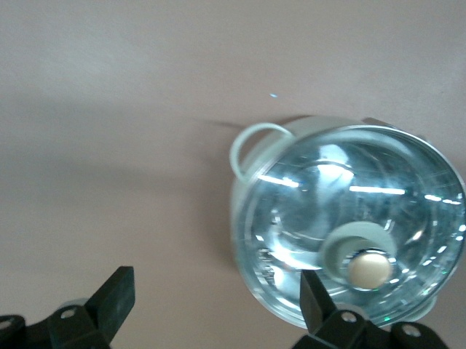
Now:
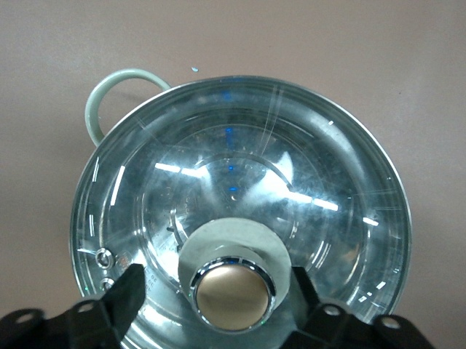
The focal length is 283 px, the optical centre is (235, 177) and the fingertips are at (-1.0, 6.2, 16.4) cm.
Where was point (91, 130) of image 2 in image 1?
[237, 169]
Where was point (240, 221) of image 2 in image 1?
[361, 223]
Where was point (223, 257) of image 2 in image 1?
[364, 249]
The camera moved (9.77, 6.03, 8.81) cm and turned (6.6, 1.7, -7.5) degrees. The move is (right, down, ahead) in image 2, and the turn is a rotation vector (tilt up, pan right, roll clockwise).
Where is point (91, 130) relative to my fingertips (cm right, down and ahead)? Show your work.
In image 1: (237, 169)
Lens distortion: small
Corrected for the turn = (237, 169) rotated by (-6.6, -1.7, 7.5) degrees = (228, 201)
Shift in x = 228 - 91 = 137 px
Pixels from centre = 228 - 235 = -7 px
Depth = (focal length · move right - pixels from centre · move ahead) / shift = (283 · 9.77 - (-7) · 8.81) / 137 = (2764.91 - (-61.67)) / 137 = 2826.58 / 137 = 20.6 cm
Right of the camera = (x - centre x) · depth / focal length = (91 - 235) · 20.6 / 283 = -10.5 cm
Down from the camera = (y - centre y) · depth / focal length = (130 - 177) · 20.6 / 283 = -3.4 cm
From the fingertips = (right, down, depth) - fingertips = (-10.5, -3.4, 20.6) - (-1.0, 6.2, 16.4) = (-9.5, -9.6, 4.2) cm
Would the fingertips close on that exact spot? no
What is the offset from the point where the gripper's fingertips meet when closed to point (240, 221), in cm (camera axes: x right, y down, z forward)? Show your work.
In image 1: (361, 223)
Lens distortion: small
Corrected for the turn = (361, 223) rotated by (-6.6, -1.7, 7.5) degrees = (345, 272)
Shift in x = 345 - 240 = 105 px
Pixels from centre = 345 - 235 = 110 px
Depth = (focal length · move right - pixels from centre · move ahead) / shift = (283 · 9.77 - 110 · 8.81) / 105 = (2764.91 - 969.1) / 105 = 1795.81 / 105 = 17.1 cm
Right of the camera = (x - centre x) · depth / focal length = (240 - 235) · 17.1 / 283 = 0.3 cm
Down from the camera = (y - centre y) · depth / focal length = (221 - 177) · 17.1 / 283 = 2.7 cm
From the fingertips = (right, down, depth) - fingertips = (0.3, 2.7, 17.1) - (-1.0, 6.2, 16.4) = (1.3, -3.5, 0.7) cm
Would the fingertips close on that exact spot? no
